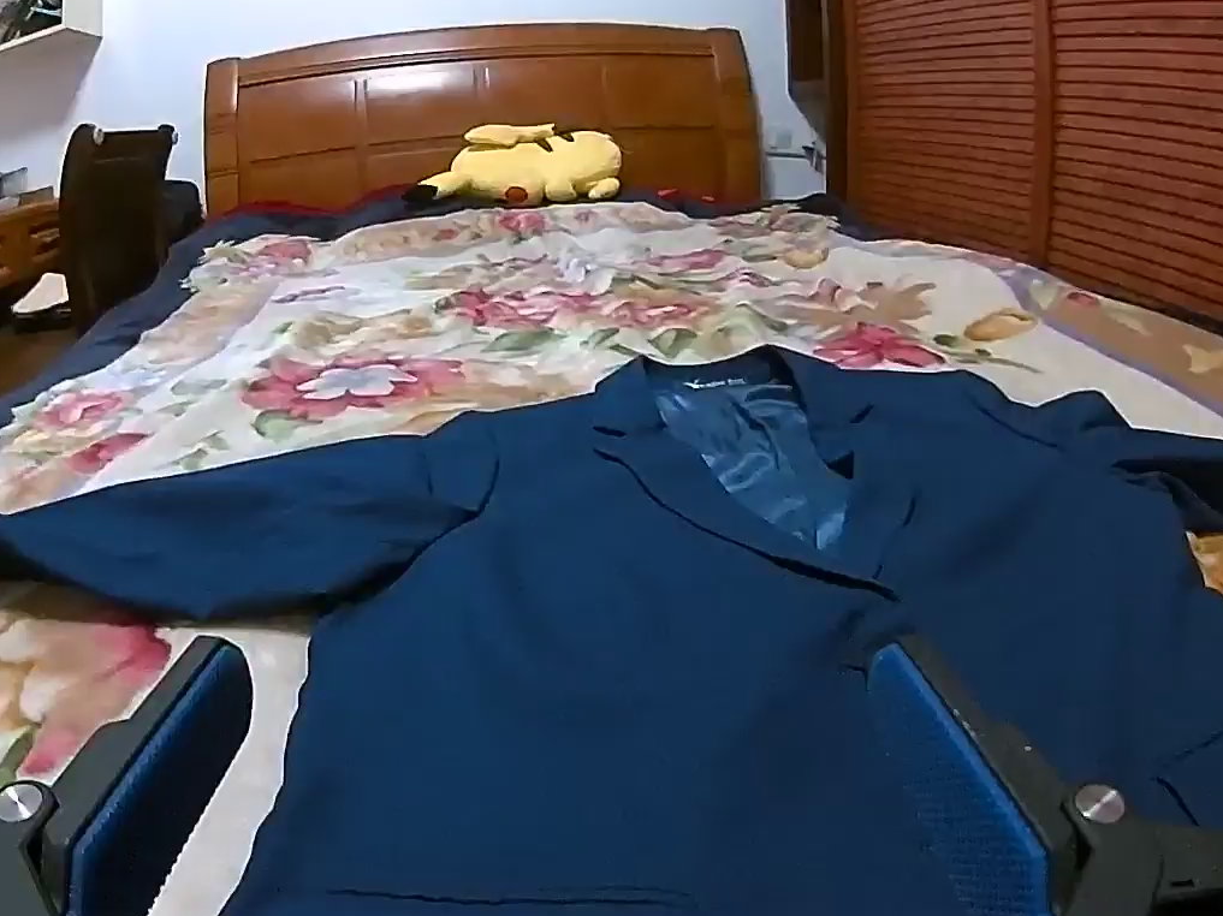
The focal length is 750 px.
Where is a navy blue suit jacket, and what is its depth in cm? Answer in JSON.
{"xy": [637, 655], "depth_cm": 28.0}
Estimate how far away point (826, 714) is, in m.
0.24
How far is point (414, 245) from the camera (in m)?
1.36
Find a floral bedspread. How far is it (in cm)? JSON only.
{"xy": [397, 331], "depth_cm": 81.9}
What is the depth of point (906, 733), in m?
0.09
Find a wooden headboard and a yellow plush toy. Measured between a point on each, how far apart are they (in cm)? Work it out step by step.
Wooden headboard: at (481, 102), depth ≈ 166.3 cm
Yellow plush toy: at (529, 162), depth ≈ 153.7 cm
Gap across the image ≈ 24.7 cm
Depth gap = 166.3 − 153.7 = 12.6 cm
Total distance = √(gap across the image² + depth gap²) = √(24.7² + 12.6²) = 27.7 cm
